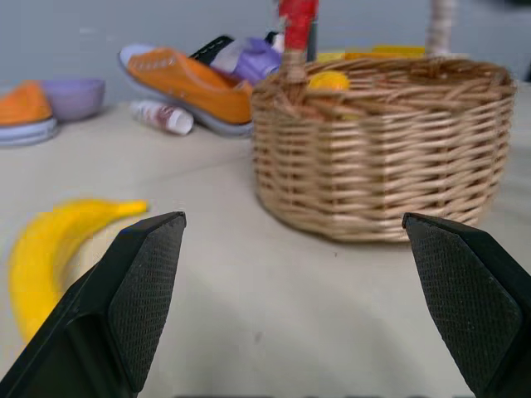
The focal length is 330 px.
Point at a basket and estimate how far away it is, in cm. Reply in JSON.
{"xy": [413, 140], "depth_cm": 18.9}
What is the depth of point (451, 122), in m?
0.184
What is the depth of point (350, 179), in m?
0.204
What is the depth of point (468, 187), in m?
0.210
